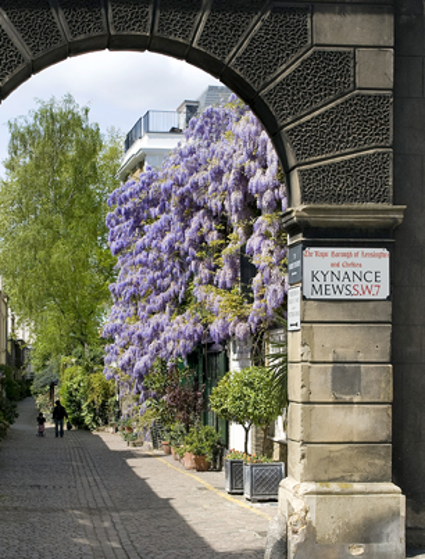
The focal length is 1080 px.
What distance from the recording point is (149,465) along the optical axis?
84.8 ft

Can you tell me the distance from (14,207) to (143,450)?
18.3 metres

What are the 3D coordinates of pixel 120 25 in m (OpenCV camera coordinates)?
(-0.89, -2.45, 10.32)

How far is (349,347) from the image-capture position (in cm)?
1041

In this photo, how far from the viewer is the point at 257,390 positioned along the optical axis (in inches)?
741

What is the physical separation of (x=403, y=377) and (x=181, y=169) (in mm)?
15354

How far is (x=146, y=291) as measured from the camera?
96.4 feet

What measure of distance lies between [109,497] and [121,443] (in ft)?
52.2

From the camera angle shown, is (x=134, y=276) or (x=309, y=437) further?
(x=134, y=276)

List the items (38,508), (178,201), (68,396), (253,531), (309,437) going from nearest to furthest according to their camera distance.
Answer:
(309,437), (253,531), (38,508), (178,201), (68,396)

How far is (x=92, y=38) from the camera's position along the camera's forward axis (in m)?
10.3

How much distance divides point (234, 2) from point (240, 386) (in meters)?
9.70

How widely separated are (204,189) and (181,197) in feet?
2.97

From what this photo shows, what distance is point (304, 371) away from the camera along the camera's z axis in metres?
10.3

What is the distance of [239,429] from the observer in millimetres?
23626

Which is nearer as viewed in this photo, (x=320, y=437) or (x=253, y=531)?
(x=320, y=437)

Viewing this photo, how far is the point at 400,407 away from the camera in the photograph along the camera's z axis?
10.9 m

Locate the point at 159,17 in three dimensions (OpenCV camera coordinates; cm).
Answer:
(-52, -254, 1035)

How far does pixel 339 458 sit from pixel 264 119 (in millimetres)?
3416

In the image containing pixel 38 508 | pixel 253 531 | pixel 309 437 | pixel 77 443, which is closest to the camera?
pixel 309 437

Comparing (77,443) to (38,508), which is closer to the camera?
(38,508)

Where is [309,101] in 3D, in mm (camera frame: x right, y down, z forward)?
(940, -1734, 10528)

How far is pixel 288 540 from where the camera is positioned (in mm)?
10189
